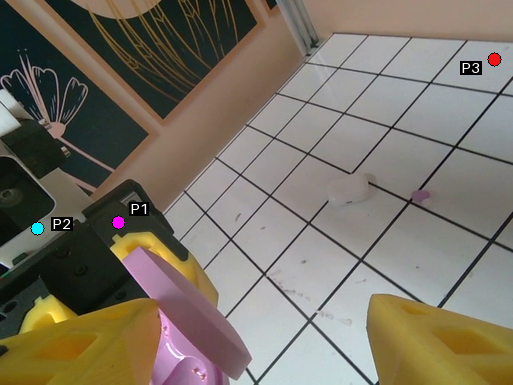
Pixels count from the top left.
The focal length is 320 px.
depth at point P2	16.3 cm
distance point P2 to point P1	4.4 cm
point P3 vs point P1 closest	Point P1
